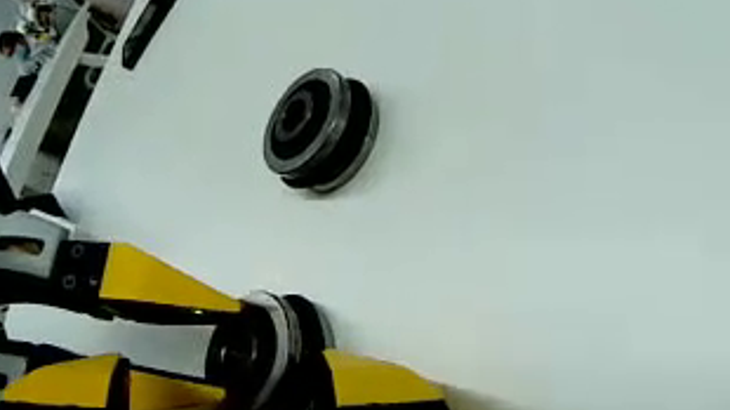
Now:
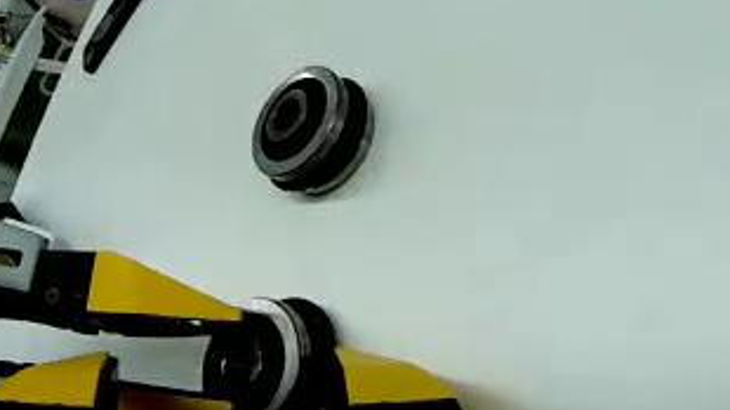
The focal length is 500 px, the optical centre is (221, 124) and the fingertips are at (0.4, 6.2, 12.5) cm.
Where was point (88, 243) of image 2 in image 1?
[105, 235]
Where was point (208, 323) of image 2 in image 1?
[210, 313]
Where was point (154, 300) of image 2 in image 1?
[161, 289]
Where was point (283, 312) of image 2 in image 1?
[279, 306]
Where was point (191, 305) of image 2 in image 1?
[196, 295]
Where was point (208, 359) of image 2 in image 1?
[211, 347]
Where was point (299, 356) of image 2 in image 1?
[289, 351]
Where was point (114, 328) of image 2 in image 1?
[126, 315]
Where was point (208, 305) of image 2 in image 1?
[211, 296]
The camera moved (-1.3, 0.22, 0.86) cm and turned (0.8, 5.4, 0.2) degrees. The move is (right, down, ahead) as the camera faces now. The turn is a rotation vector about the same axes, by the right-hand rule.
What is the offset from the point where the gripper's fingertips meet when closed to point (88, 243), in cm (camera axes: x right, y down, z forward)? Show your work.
Same point in image 1: (105, 235)
Lens distortion: too large to triangulate
Estimated depth ≈ 32.5 cm
Right of the camera ≈ -9.1 cm
Down from the camera ≈ 8.2 cm
From the fingertips = (right, down, depth) − fingertips = (-9.1, 8.2, 32.5) − (0.4, 6.2, 12.5) = (-9.5, 2.0, 20.0) cm
Would the fingertips close on that exact spot? no
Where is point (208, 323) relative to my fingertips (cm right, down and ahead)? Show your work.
Same point in image 1: (210, 313)
Lens distortion: small
With the camera's turn undone = (210, 313) rotated by (-0.8, -5.4, -0.2) degrees = (163, 322)
Disparity in x = 163 − 208 = -45 px
Pixels from centre = 163 − 221 = -58 px
Depth = (focal length × move right − pixels from centre × move ahead) / disparity = (500 × (-1.3) − (-58) × 0.86) / (-45) = (-650 − (-49.88)) / (-45) = -600.12 / (-45) = 13.3 cm
Right of the camera ≈ -0.4 cm
Down from the camera ≈ 5.6 cm
From the fingertips = (right, down, depth) − fingertips = (-0.4, 5.6, 13.3) − (0.4, 6.2, 12.5) = (-0.8, -0.6, 0.8) cm
Would the fingertips close on that exact spot? maybe
